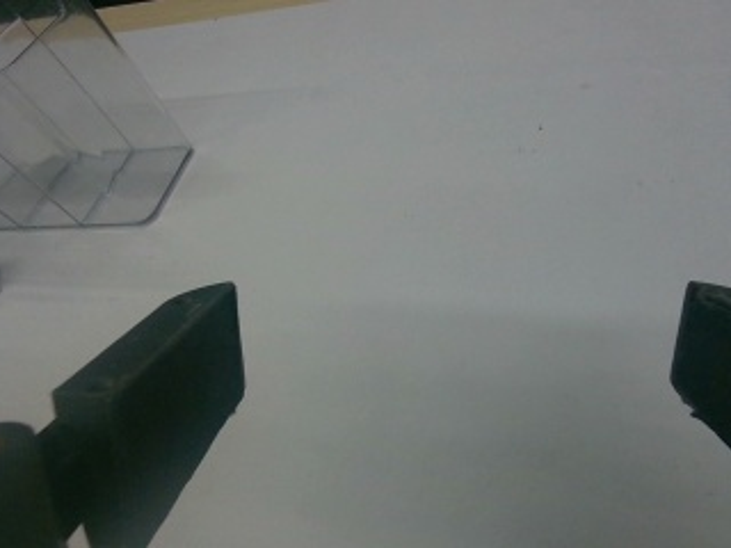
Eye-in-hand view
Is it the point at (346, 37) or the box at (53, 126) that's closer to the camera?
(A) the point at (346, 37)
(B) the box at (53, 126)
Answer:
B
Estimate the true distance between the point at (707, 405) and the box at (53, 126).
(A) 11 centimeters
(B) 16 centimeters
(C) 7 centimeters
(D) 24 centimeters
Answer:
D
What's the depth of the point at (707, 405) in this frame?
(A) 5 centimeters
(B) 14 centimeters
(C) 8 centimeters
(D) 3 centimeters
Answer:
C
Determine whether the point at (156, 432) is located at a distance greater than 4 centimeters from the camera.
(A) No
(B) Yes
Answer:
B
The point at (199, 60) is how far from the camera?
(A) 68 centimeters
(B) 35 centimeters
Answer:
B
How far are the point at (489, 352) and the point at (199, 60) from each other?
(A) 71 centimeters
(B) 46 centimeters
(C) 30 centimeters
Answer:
C
